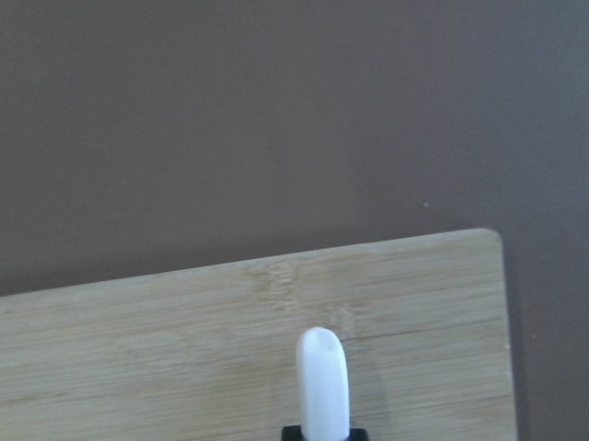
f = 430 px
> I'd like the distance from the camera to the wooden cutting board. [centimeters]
It's 16.6 cm away.
